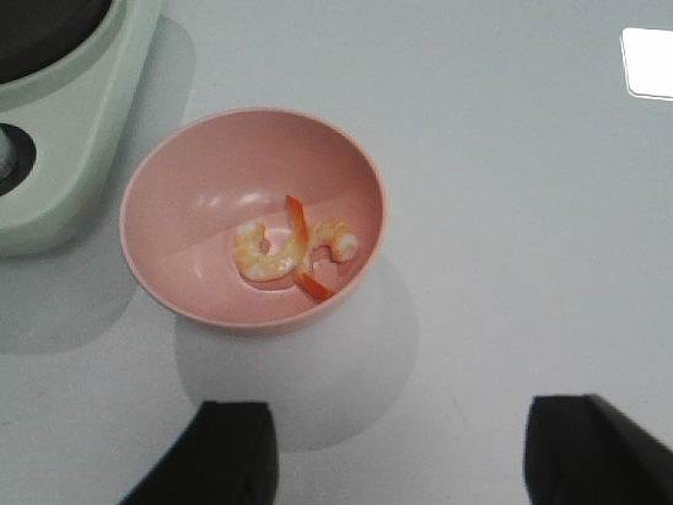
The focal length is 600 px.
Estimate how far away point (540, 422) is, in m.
0.104
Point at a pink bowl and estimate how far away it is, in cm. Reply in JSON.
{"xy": [227, 171], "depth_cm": 35.1}
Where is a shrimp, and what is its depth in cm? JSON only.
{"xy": [258, 264], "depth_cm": 34.4}
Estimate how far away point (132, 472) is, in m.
0.306
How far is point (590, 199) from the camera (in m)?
0.401
